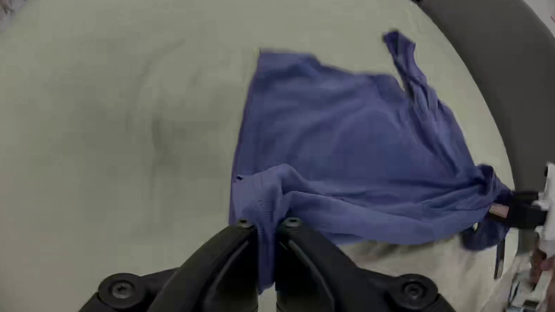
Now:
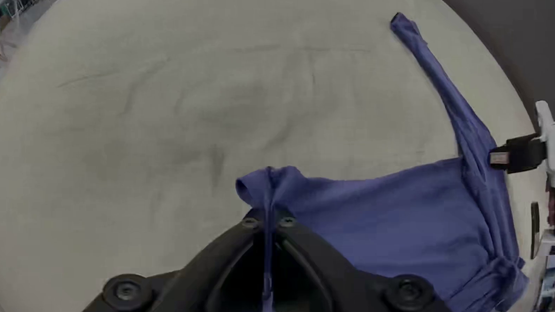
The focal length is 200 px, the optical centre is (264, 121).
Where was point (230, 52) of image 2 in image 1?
[240, 44]
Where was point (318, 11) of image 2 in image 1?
[326, 23]
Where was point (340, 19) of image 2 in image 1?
[345, 34]
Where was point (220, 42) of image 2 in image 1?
[233, 34]
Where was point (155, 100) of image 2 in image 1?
[164, 75]
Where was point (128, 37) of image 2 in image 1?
[142, 10]
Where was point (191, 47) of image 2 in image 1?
[204, 32]
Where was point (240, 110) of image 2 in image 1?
[244, 98]
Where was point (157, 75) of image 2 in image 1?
[168, 52]
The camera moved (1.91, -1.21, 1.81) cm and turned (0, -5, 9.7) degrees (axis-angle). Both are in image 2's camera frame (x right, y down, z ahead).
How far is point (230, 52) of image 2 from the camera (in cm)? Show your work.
Same point in image 1: (240, 44)
Lens distortion: small
With the camera's turn undone = (240, 44) rotated by (0, 5, -9.7) degrees = (245, 48)
Parallax in x = 245 - 230 = 15 px
Pixels from centre = 245 - 264 = -19 px
Depth = (focal length × move right - pixels from centre × move ahead) / parallax = (200 × 1.91 - (-19) × 1.81) / 15 = (382 - (-34.39)) / 15 = 416.39 / 15 = 27.8 cm
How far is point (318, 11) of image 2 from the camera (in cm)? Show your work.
Same point in image 1: (326, 23)
Lens distortion: too large to triangulate
Depth ≈ 34.6 cm
